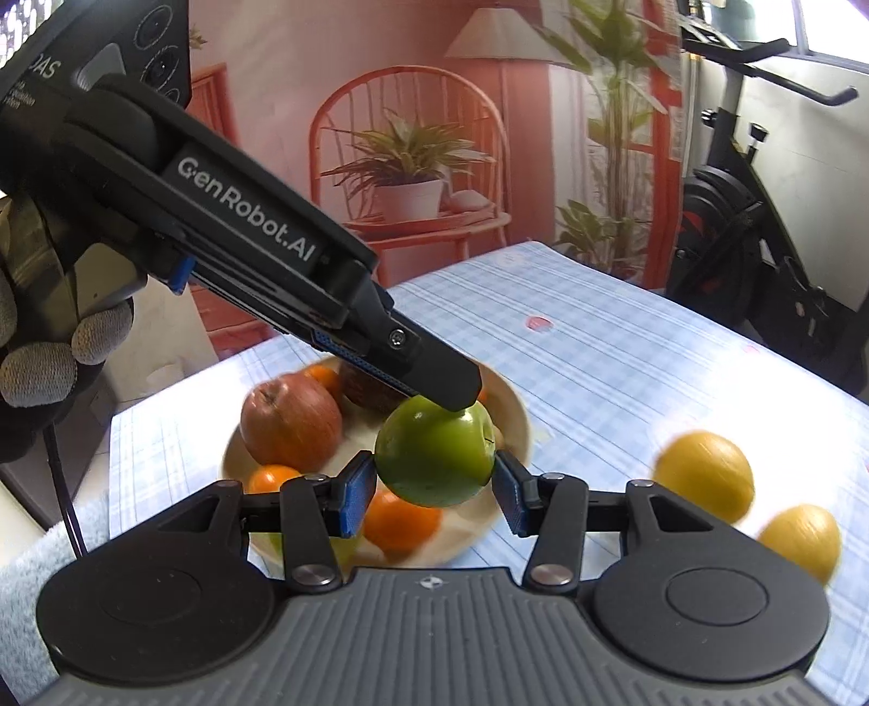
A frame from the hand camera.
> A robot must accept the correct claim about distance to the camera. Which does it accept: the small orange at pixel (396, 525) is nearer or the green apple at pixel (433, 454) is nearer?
the green apple is nearer
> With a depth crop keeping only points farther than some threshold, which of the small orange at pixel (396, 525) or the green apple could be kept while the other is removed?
the small orange
